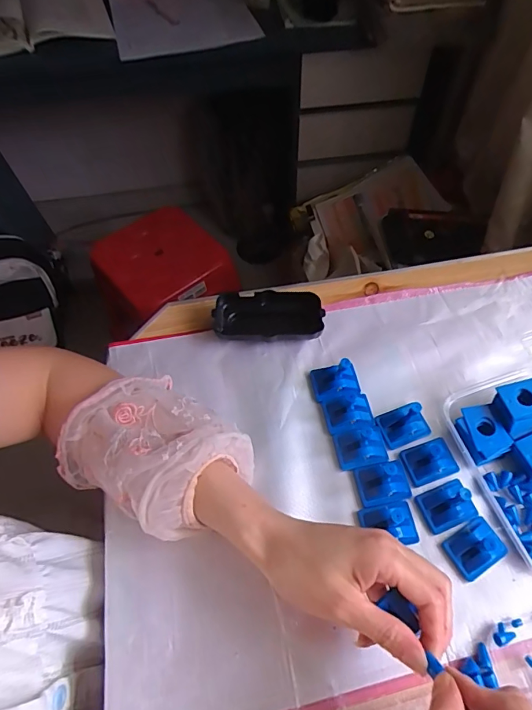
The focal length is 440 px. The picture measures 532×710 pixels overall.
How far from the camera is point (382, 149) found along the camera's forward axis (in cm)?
117.0

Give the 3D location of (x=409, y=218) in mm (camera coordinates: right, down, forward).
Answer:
(339, -322, 1024)

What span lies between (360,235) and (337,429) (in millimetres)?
917

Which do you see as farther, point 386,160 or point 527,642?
point 386,160

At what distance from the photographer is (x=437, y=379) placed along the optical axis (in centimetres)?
43.7

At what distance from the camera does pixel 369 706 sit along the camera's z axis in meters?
0.31

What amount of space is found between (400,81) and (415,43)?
3.34 inches

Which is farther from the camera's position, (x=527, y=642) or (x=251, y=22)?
(x=251, y=22)

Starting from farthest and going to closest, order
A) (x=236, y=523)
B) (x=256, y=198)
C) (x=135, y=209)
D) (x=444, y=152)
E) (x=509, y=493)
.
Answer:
(x=135, y=209) → (x=256, y=198) → (x=444, y=152) → (x=509, y=493) → (x=236, y=523)

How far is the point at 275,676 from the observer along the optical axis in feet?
1.05

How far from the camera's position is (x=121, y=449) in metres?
0.33

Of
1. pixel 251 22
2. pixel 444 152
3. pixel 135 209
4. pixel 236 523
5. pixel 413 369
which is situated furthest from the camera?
pixel 135 209

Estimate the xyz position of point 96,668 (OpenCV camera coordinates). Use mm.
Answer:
(-141, 263, 386)

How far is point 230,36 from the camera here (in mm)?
885

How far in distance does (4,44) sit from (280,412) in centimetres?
93.6

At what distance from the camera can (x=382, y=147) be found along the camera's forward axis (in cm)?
116.4

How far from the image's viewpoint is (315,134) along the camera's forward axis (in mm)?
1124

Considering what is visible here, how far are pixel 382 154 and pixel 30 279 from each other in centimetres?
100.9

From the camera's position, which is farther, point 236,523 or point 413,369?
point 413,369

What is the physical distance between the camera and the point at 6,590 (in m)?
0.30

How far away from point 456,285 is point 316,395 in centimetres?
21.9

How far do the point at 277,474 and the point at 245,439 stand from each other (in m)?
0.05

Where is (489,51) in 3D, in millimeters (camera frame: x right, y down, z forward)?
(497, -672, 953)
